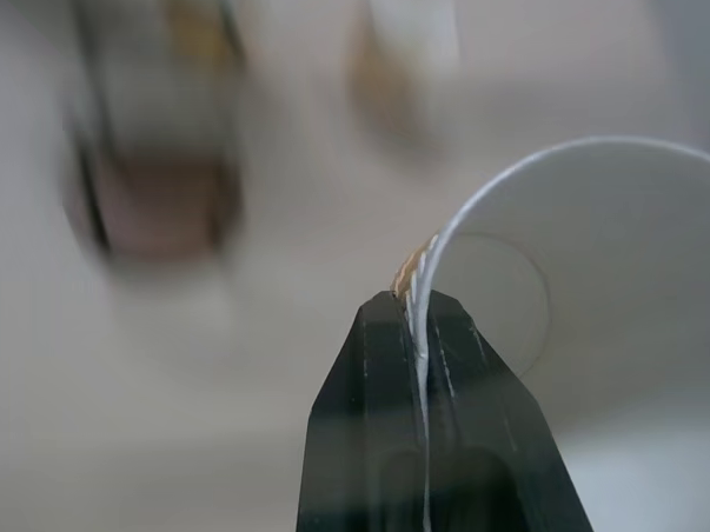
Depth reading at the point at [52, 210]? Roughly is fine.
11in
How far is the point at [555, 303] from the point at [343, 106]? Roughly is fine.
12in
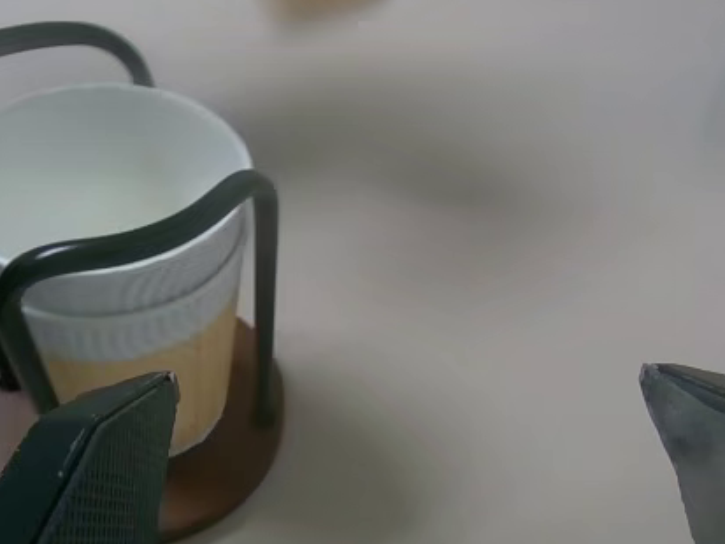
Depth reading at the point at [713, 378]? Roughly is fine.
4in
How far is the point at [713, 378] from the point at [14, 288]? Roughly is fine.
5in
